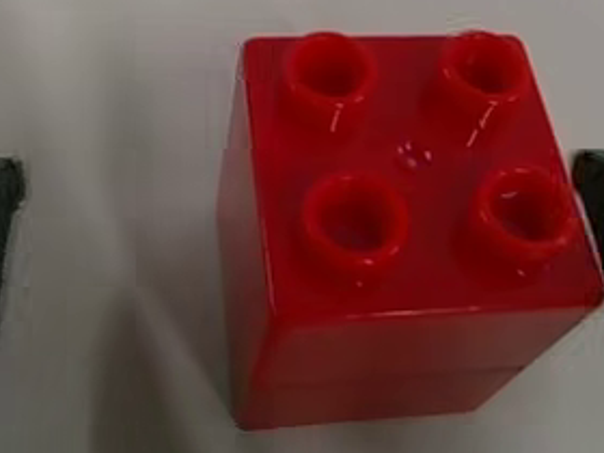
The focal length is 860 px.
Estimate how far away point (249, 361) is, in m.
0.091
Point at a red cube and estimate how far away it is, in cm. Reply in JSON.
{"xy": [406, 249], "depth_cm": 8.1}
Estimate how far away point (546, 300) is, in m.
0.083
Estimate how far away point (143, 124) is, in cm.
12.4
